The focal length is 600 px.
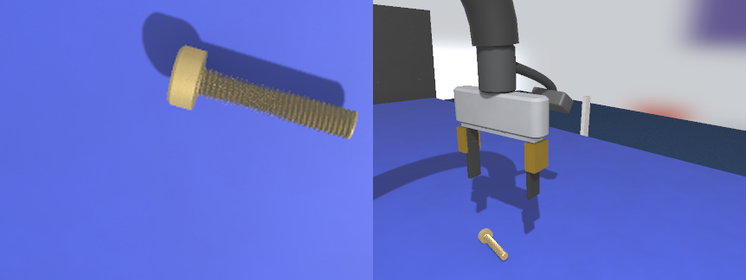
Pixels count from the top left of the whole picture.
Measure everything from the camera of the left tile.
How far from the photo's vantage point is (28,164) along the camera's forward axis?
0.929 feet

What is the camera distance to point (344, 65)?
22.9cm

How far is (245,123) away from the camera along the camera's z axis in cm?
25.1

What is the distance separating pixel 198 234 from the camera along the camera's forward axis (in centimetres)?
28.5
